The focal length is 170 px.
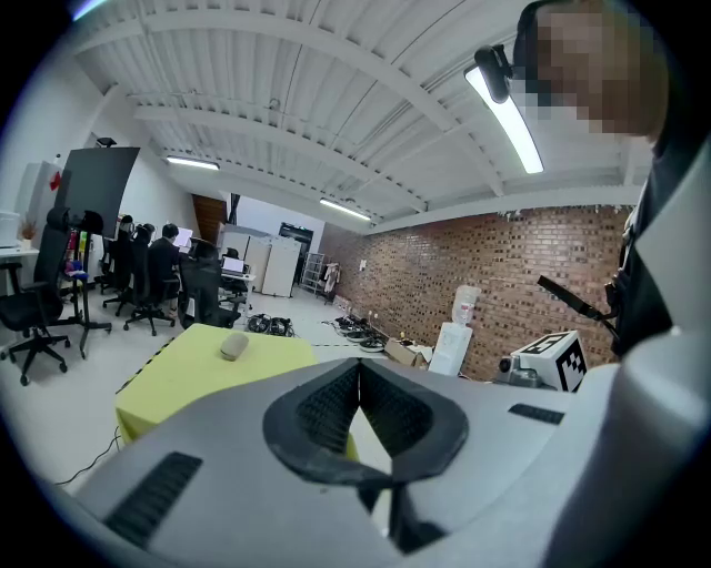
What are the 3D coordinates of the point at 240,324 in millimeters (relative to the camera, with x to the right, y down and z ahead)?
(-1777, 705, 2260)

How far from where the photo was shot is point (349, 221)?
456.7 centimetres

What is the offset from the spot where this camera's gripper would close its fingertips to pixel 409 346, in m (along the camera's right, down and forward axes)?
(0.791, 0.955, 2.225)

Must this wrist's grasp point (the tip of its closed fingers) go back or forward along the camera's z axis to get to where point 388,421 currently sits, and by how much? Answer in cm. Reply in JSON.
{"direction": "back", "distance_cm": 3.6}

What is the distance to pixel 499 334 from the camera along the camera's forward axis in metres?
1.59

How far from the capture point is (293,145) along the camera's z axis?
6.370 feet

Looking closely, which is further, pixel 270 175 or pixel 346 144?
pixel 270 175

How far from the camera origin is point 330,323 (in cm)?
362.4

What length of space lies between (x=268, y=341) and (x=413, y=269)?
2.82 meters

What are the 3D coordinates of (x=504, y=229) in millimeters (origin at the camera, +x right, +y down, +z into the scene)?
(1935, -650, 1710)

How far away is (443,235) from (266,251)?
453.5cm

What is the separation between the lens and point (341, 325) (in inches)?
138.54

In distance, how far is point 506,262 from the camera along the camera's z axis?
1667mm

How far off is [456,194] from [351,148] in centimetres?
187.9

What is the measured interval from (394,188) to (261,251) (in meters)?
3.94

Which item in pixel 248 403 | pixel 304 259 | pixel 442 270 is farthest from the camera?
pixel 304 259

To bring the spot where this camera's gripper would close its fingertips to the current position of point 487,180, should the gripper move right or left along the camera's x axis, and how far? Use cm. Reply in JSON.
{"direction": "right", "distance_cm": 165.7}

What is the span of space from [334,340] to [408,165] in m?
3.02

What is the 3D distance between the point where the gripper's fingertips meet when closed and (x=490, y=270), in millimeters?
2451

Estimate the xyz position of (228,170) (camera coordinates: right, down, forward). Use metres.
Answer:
(-2.762, -2.371, 2.752)

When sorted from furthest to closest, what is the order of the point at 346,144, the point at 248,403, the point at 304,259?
the point at 304,259, the point at 346,144, the point at 248,403

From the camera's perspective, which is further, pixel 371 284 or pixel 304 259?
pixel 304 259

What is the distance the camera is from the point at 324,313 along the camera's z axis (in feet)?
14.07

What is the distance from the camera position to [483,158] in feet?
4.74

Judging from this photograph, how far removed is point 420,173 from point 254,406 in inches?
116.07

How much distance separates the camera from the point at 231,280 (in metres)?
2.73

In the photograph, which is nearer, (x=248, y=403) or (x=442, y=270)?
(x=248, y=403)
